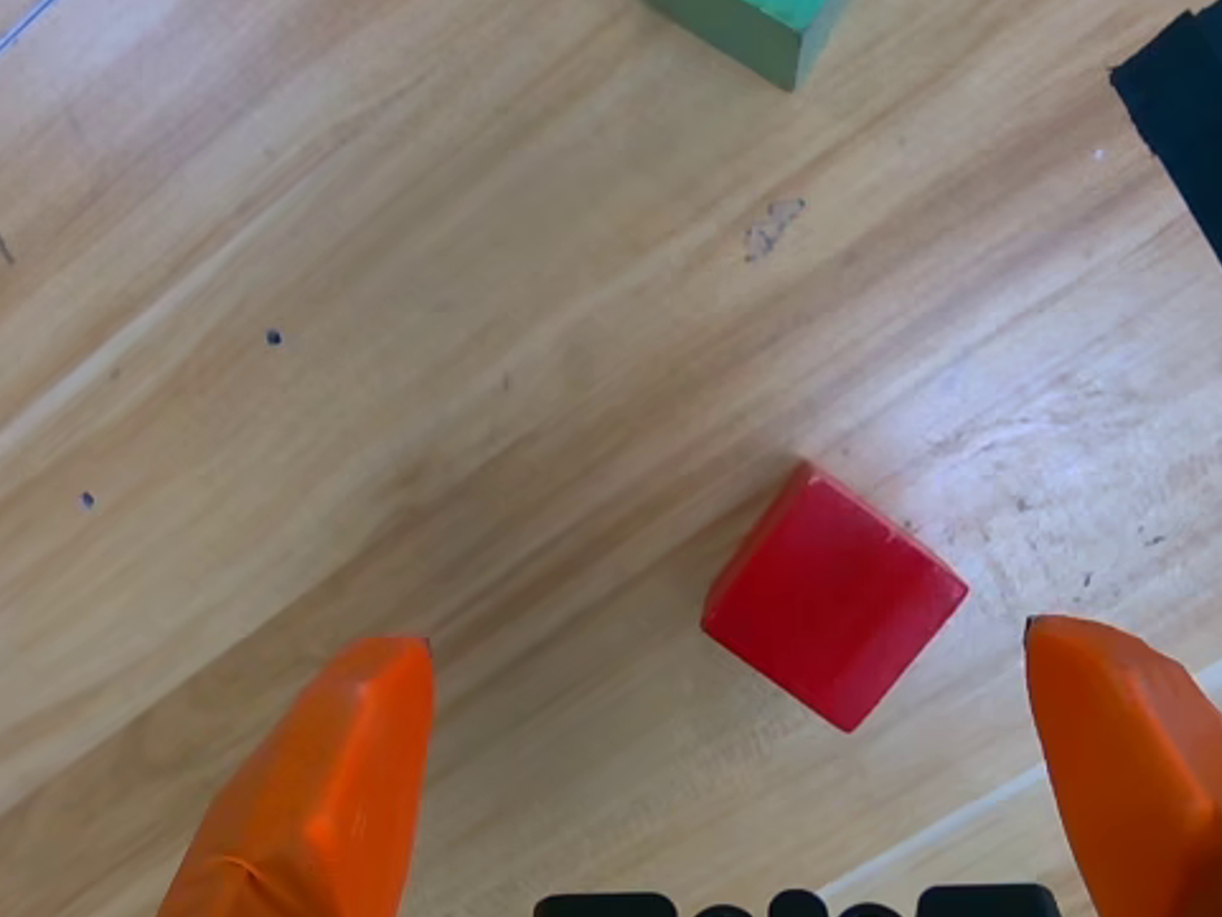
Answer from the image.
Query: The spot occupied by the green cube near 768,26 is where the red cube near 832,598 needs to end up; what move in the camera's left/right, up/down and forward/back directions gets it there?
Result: Left: 14 millimetres, up: 108 millimetres, back: 17 millimetres.
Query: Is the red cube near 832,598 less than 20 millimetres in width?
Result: No.
